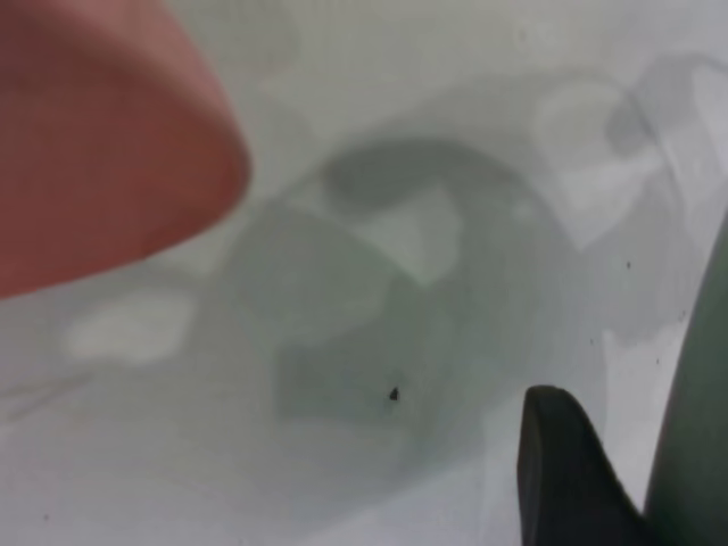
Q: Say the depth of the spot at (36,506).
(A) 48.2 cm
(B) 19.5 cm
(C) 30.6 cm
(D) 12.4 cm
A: (B)
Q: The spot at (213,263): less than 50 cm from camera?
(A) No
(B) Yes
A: (B)
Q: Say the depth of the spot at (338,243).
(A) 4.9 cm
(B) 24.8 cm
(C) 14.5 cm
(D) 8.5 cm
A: (B)
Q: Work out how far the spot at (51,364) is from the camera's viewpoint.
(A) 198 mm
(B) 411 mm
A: (A)
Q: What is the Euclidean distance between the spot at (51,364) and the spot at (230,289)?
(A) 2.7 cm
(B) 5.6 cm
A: (B)
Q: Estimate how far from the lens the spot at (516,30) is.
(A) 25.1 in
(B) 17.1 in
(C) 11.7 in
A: (C)
